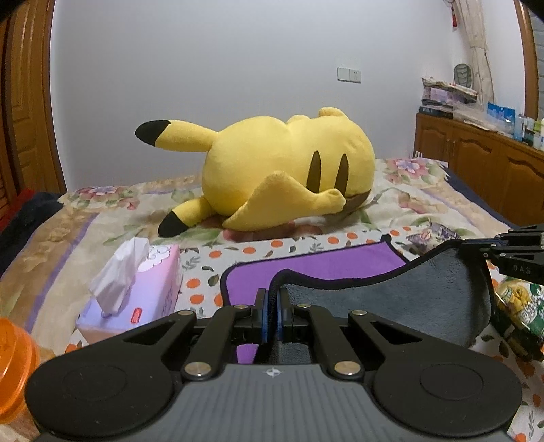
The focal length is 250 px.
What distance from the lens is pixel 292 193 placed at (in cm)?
41.1

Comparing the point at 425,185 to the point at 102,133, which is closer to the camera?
the point at 425,185

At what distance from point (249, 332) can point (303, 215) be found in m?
0.378

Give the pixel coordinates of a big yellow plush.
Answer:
[282,170]

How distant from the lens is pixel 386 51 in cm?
125.9

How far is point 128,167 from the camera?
4.458ft

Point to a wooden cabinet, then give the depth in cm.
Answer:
(476, 156), 106.4 cm

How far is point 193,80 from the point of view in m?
1.199

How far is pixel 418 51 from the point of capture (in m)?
1.259

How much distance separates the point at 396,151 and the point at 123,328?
1.910m

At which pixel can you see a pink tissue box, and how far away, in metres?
(136,296), 0.231 metres

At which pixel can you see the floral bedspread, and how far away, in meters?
[425,204], 0.622 meters

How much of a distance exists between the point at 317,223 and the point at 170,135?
346 mm

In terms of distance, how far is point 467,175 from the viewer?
3.857 feet

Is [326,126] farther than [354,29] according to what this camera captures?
No

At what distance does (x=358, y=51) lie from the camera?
4.102 ft

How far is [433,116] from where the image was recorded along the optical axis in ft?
4.414

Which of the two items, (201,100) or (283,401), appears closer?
(283,401)

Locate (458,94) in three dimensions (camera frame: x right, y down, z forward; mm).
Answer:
(1245, -957, 1178)

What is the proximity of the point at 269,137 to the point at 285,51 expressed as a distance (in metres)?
1.164

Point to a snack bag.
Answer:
(520, 306)

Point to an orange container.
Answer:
(14, 360)

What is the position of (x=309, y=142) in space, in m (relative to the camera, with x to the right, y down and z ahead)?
(0.069, -0.186, 0.486)
